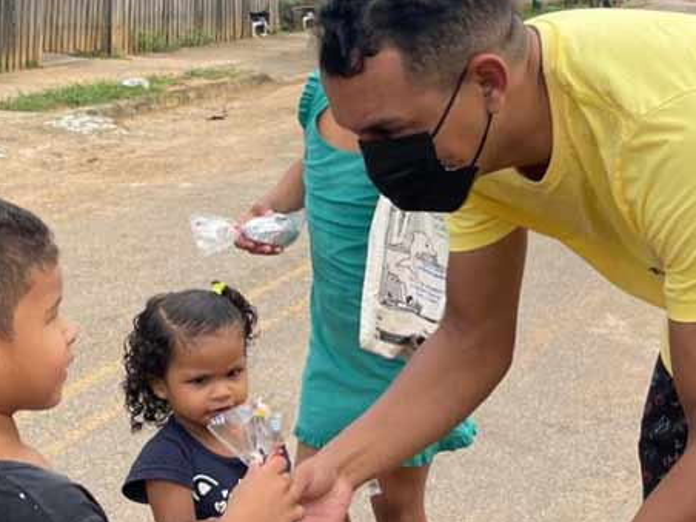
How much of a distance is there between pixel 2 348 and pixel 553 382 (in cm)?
392

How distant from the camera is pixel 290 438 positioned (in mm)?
4988

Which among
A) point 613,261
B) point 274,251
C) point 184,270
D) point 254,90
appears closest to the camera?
point 613,261

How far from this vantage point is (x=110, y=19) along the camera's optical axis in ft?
53.8

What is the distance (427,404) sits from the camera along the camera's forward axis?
8.78 feet

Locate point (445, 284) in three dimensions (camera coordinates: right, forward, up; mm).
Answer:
(191, 2884, -45)

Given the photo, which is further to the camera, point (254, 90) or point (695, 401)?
point (254, 90)

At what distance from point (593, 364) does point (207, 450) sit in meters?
3.33

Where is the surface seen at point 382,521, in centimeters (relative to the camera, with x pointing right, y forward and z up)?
(8, 337, -60)

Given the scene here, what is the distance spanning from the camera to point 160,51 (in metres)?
17.4

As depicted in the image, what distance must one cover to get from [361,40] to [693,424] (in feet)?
2.39

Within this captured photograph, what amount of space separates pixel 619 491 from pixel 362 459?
84.7 inches

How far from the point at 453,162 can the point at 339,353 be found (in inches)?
48.2

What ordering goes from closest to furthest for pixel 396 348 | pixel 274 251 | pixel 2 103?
pixel 396 348
pixel 274 251
pixel 2 103

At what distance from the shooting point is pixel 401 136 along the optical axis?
211 centimetres

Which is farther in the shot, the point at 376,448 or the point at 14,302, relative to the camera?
the point at 376,448

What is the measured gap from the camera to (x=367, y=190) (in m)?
3.23

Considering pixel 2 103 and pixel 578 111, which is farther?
pixel 2 103

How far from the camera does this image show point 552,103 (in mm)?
2152

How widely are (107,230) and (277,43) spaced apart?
11.9m

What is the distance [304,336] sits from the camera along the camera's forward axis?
6111mm

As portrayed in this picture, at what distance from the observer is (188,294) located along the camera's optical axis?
2.83 m

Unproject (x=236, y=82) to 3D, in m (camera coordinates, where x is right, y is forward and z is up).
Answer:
(-1.16, 15.03, 1.87)
